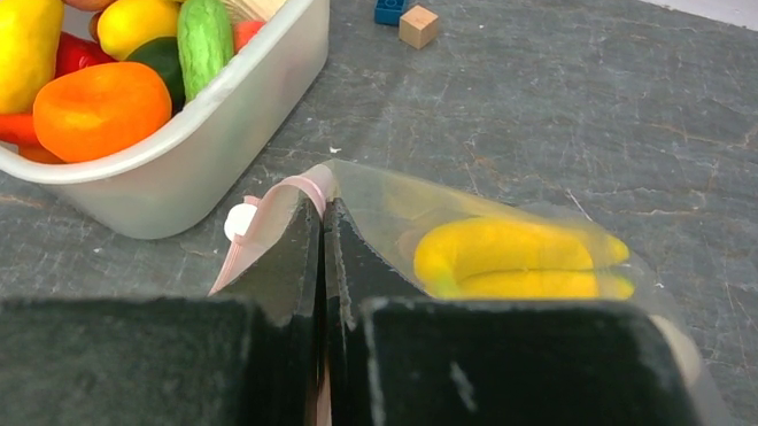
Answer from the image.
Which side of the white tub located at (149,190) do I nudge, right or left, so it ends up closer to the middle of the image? left
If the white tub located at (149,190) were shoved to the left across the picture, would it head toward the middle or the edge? the edge
